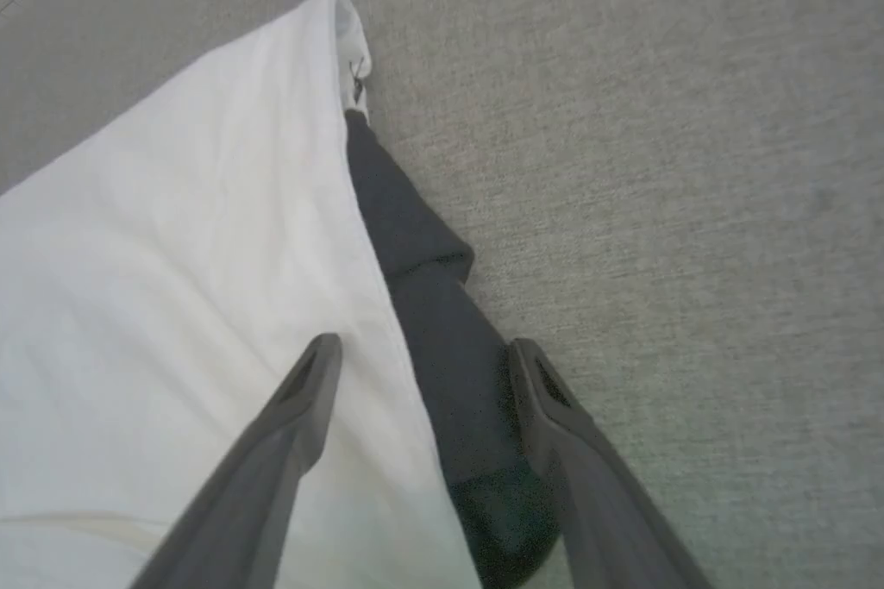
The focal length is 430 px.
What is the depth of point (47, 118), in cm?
22.8
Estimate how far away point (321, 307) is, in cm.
12.1
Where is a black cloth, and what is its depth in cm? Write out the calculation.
Position in the image: (456, 346)
Opposite edges: (398, 165), (527, 577)
Size in the image = √((527 − 398)² + (577 − 165)²) = 432 px
Real size ≈ 11.8 cm
Distance from the camera = focal length × real size / size in the image = 430 × 11.8 / 432 = 11.7 cm
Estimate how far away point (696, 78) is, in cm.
11.1
